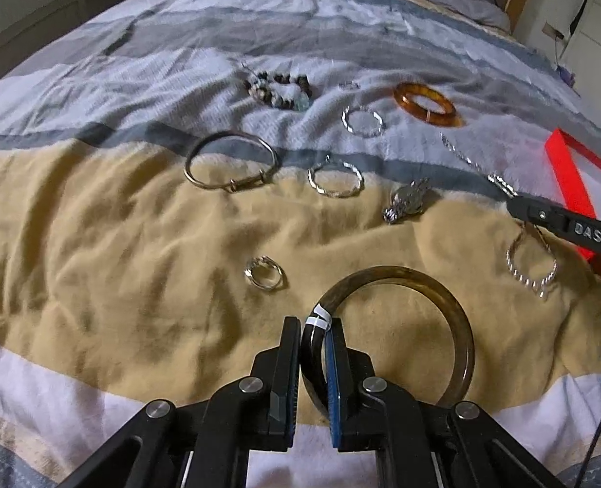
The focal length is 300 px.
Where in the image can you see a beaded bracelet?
(278, 87)

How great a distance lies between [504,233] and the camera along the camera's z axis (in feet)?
0.649

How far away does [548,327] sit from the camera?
0.485 ft

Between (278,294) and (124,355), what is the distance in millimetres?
93

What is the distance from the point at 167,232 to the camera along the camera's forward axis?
174 millimetres

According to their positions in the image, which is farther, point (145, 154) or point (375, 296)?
point (145, 154)

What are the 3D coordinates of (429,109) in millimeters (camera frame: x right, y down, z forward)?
(145, -153, 293)

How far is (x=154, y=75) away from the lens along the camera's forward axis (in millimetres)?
280

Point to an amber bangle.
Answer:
[427, 104]

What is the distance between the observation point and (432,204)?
211mm

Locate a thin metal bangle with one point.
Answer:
[230,158]

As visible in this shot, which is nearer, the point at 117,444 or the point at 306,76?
the point at 117,444

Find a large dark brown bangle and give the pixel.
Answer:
[457, 312]

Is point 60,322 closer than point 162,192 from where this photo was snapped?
Yes

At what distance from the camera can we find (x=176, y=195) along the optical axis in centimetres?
19.2

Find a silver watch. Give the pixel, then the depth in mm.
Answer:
[405,202], 209 mm

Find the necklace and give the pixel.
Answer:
(529, 268)

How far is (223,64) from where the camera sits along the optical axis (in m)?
0.293

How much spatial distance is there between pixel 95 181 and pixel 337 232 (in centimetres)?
18.3

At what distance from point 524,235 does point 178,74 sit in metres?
0.384

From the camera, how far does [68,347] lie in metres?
0.129

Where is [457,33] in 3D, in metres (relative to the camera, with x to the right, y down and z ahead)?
(0.447, -0.615, 0.623)

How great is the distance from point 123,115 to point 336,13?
50.3 cm
